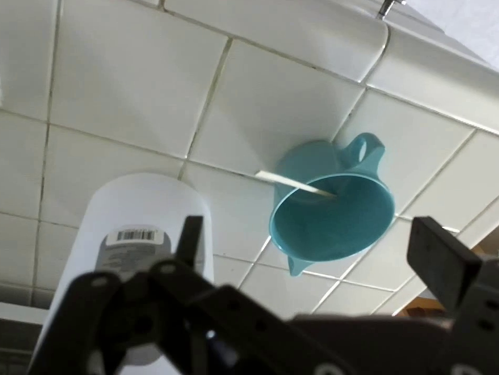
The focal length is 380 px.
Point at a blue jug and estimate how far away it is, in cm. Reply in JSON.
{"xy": [325, 228], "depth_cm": 33.5}
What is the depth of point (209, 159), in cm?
33.4
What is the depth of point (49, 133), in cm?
31.0
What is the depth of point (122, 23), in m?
0.26
